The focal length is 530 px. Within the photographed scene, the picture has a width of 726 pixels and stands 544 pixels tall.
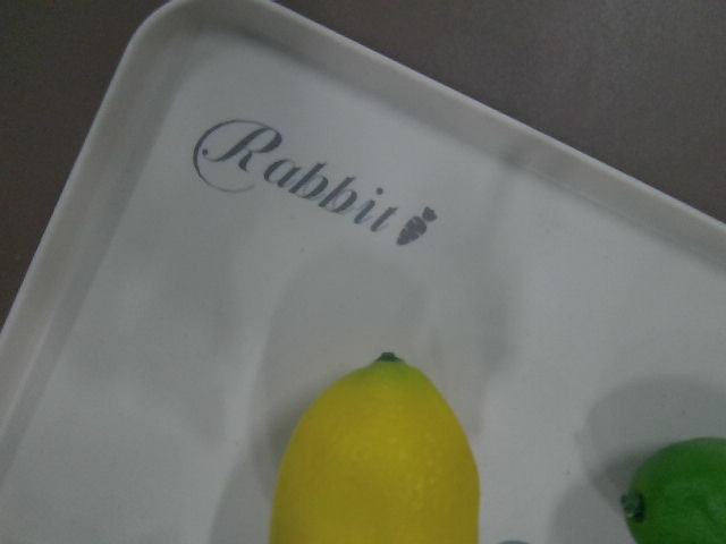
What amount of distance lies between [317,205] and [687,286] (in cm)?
14.0

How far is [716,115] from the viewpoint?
194mm

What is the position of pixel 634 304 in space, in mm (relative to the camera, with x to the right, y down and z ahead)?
(100, 11, 194)

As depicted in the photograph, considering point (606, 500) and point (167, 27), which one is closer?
point (167, 27)

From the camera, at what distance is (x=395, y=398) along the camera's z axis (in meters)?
0.146

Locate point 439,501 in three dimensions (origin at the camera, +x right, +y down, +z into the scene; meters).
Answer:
(0.019, 0.056, 0.131)

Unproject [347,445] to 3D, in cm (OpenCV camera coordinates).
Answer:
(-0.4, 4.5, 13.8)

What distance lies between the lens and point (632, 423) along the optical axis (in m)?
0.196

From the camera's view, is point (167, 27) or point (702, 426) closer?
point (167, 27)

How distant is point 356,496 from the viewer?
0.430 ft

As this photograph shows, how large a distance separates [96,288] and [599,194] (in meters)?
0.182

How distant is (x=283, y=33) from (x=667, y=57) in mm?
139

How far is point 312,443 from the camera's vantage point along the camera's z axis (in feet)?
0.478

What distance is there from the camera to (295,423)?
19.1 centimetres

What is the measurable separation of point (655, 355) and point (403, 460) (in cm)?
11.7

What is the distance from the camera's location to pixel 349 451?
13.7 centimetres

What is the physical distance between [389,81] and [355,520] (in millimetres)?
138

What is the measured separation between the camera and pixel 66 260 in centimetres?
18.2

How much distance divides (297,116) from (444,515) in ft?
0.445

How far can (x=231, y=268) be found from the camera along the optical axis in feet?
0.616
